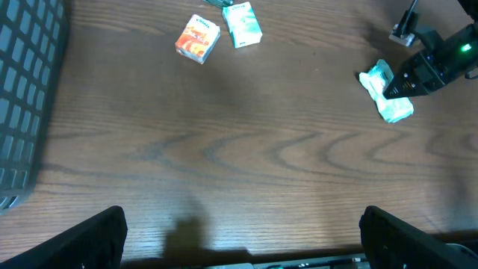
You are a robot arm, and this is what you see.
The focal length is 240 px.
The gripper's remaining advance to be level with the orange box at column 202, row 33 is 38 centimetres.
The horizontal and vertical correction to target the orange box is 7 centimetres left and 5 centimetres up.
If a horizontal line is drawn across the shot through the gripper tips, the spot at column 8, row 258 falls below it.
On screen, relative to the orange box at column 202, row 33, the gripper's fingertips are lower.
